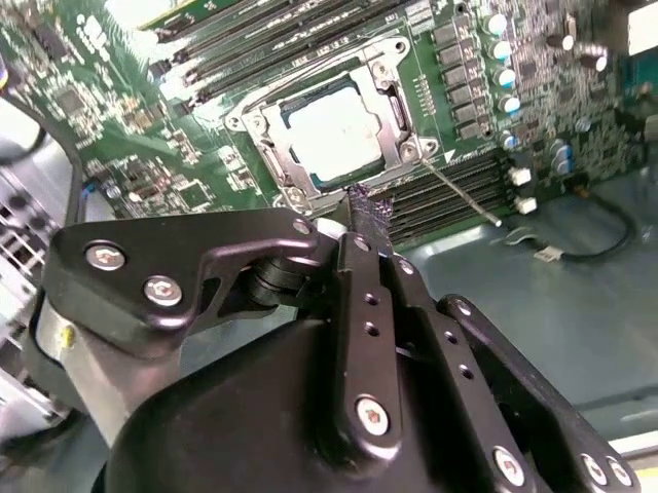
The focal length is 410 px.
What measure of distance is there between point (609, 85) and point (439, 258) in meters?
0.13

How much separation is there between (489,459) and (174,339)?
0.06m

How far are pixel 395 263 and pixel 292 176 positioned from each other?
0.406 feet

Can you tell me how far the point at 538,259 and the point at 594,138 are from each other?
3.03 inches

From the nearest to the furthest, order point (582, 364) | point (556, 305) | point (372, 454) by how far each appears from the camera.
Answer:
point (372, 454), point (582, 364), point (556, 305)

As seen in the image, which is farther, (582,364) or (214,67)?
(214,67)

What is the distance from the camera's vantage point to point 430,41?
0.653 ft

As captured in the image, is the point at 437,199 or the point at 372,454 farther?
the point at 437,199

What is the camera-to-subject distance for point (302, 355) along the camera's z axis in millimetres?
78

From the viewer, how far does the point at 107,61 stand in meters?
0.20

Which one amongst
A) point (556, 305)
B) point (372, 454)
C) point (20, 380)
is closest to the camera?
point (372, 454)

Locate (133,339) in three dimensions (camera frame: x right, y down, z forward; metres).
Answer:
(-0.032, 0.016, 0.067)

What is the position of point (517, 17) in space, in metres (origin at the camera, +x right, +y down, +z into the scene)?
(0.091, -0.109, 0.194)

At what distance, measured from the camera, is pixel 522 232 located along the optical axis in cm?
23.8

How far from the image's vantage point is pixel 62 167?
0.815 feet

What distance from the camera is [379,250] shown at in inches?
5.01

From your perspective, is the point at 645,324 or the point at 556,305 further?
the point at 556,305

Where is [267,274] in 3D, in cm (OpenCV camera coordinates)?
(-1.5, 0.8, 10.7)

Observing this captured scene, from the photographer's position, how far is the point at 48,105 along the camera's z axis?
0.21 m

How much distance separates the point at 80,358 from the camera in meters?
0.07

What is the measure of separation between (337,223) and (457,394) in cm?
7.3

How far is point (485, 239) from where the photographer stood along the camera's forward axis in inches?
9.93

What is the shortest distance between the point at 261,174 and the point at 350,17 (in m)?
0.09
